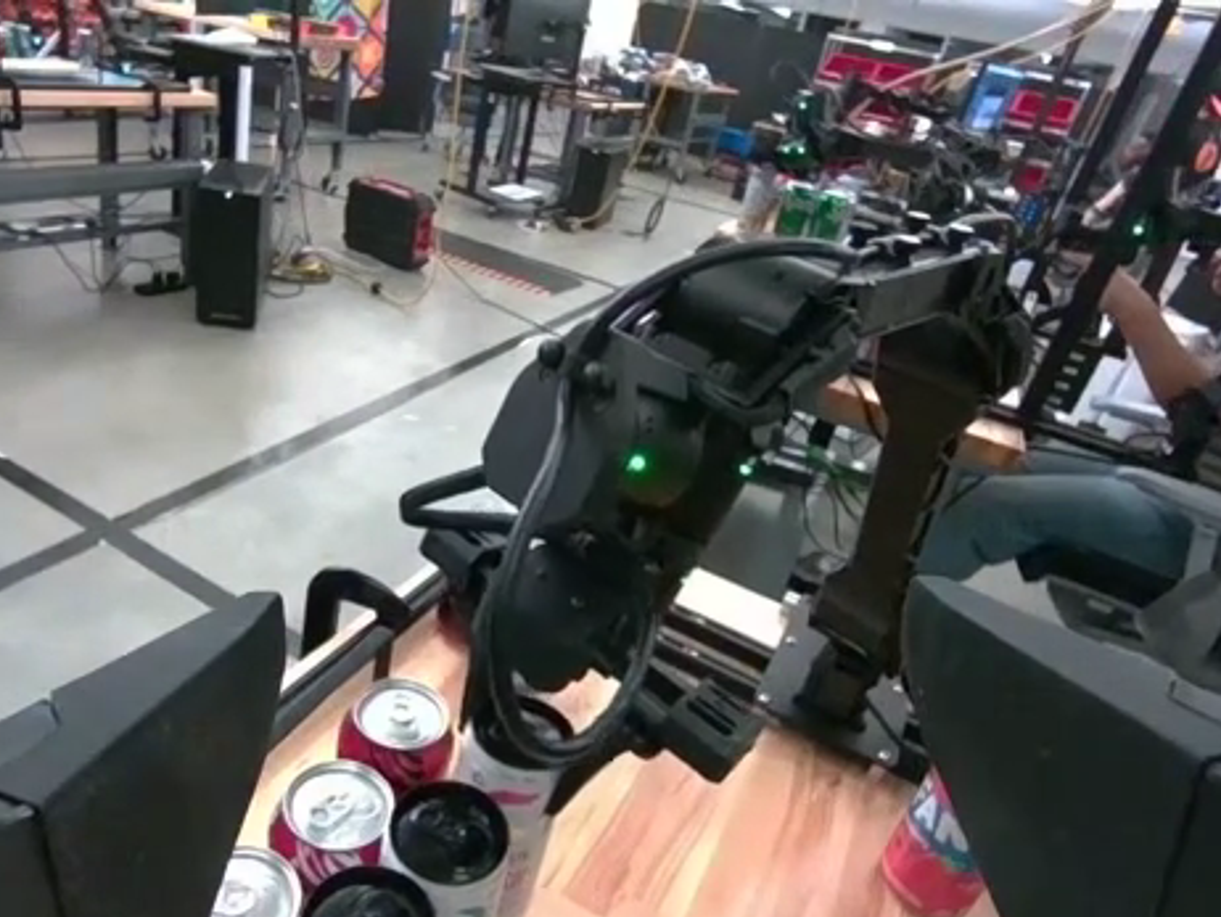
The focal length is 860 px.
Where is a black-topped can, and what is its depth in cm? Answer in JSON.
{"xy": [447, 836], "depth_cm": 37.7}
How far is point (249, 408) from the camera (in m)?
3.051
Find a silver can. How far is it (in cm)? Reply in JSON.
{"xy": [260, 899], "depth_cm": 37.0}
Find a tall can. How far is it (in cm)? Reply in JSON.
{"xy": [336, 804], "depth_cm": 42.0}
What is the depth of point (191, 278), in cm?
361.4
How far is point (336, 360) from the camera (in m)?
3.534
